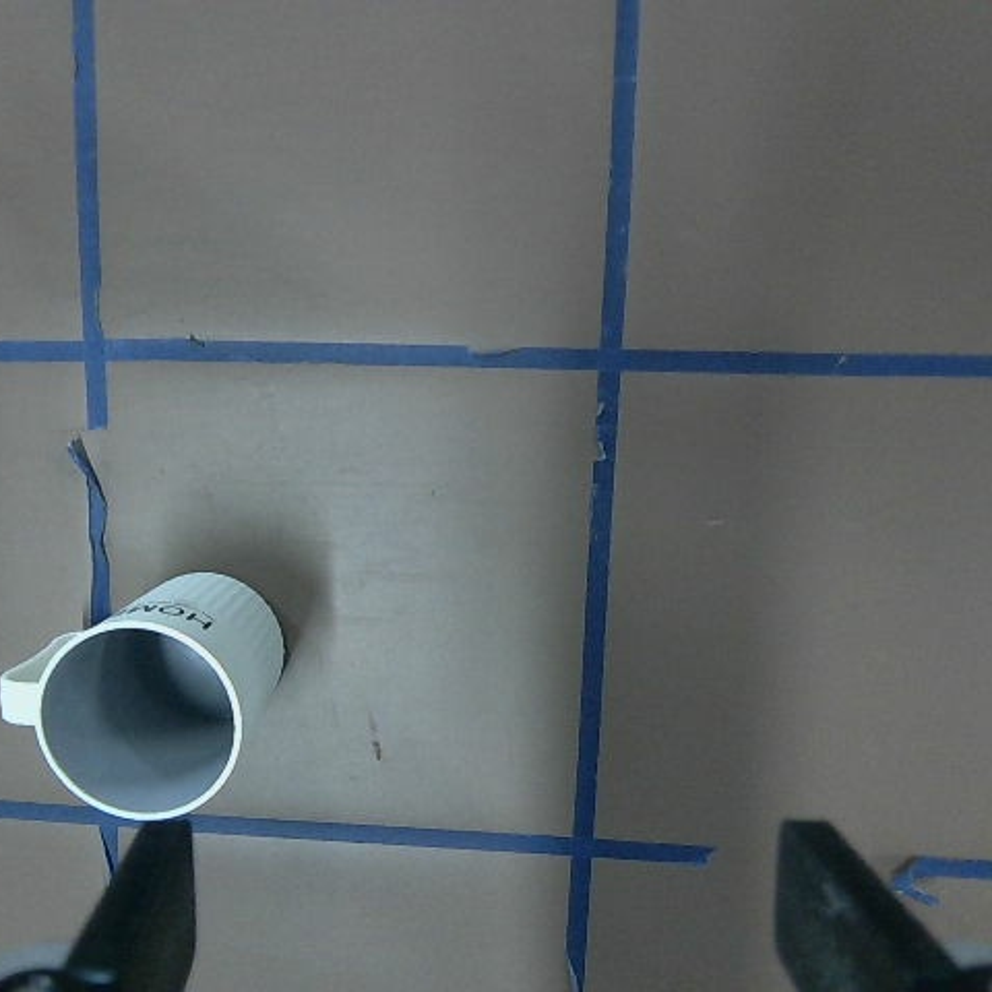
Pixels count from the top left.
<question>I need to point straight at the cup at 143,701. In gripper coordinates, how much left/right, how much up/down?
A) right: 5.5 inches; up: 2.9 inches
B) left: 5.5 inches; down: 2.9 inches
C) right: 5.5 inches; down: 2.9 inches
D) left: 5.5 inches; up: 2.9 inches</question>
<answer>B)</answer>
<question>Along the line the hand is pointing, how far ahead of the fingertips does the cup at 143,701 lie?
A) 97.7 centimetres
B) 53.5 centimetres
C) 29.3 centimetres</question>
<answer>C)</answer>
